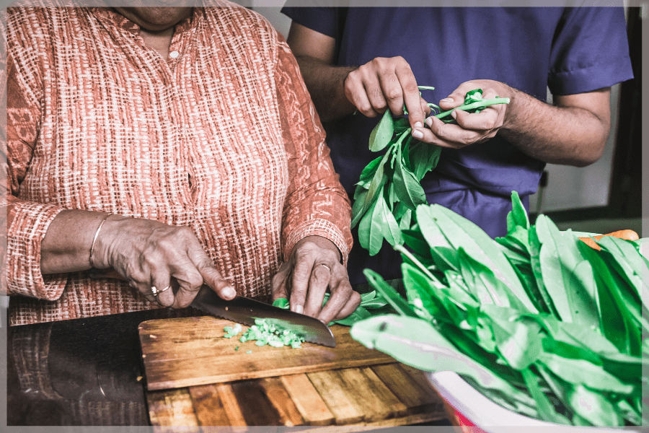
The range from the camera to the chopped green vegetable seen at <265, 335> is 83.1 cm.
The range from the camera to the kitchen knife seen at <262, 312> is 84.2 cm.
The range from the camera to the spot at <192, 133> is 94.9 cm.
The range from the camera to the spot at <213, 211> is 94.7 cm.
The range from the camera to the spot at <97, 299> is 94.3 cm.
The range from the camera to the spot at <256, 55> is 102.9 cm.
